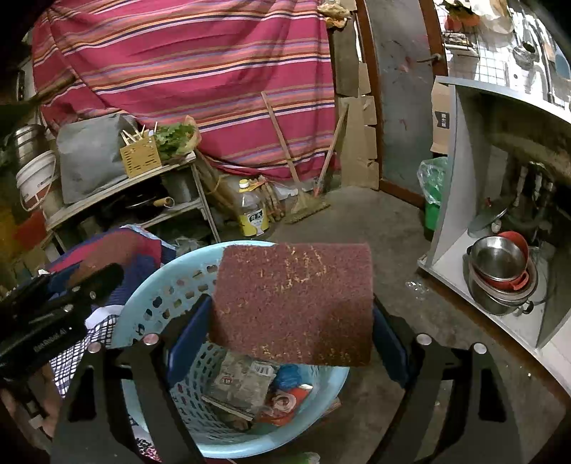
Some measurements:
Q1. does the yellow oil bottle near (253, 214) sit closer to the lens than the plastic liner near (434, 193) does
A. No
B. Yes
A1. A.

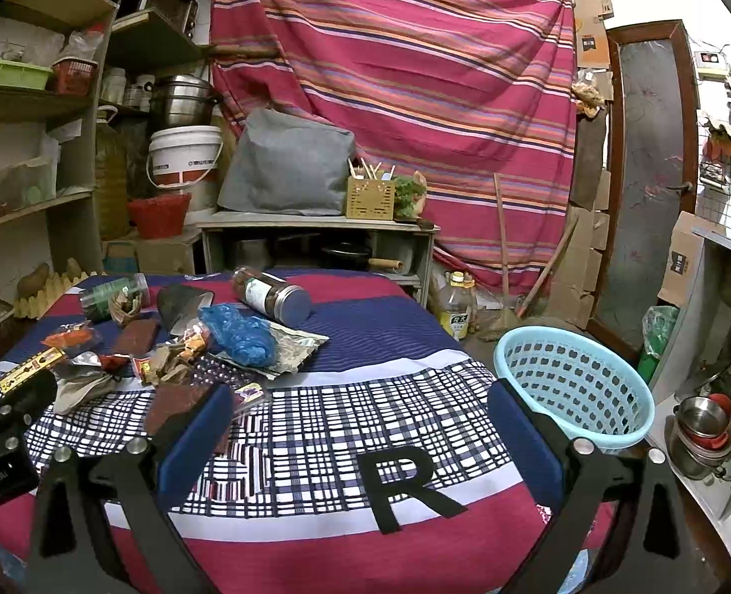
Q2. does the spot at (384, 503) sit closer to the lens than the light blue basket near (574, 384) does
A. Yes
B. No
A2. A.

